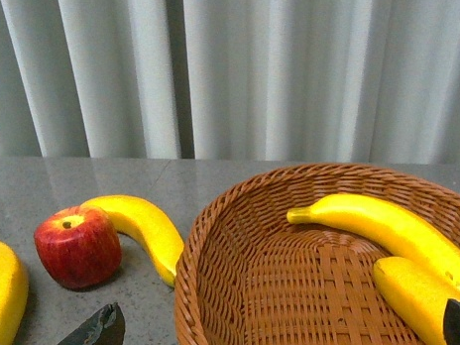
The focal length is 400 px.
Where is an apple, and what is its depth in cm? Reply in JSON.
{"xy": [76, 242], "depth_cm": 32.2}
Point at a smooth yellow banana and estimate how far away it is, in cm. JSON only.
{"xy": [370, 217], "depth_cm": 36.8}
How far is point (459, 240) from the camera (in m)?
0.340
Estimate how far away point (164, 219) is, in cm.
38.2
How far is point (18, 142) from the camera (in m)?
0.656
